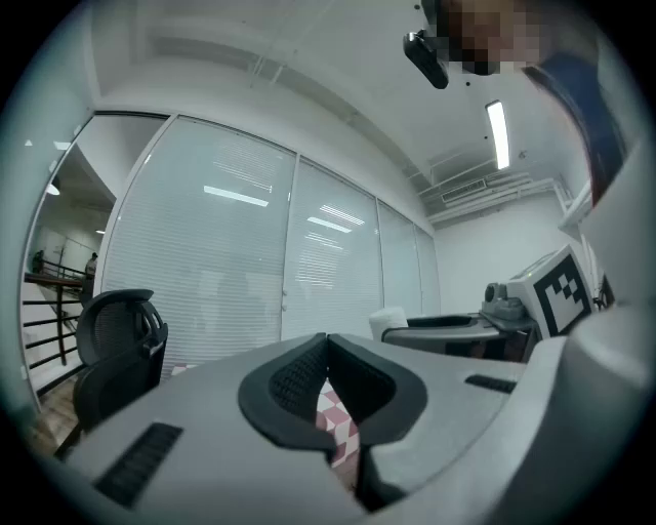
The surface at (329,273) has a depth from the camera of 1.2 metres.
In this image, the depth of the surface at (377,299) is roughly 1.5 metres.
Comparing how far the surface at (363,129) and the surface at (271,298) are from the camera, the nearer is the surface at (271,298).
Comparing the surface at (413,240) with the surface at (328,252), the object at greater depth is the surface at (413,240).
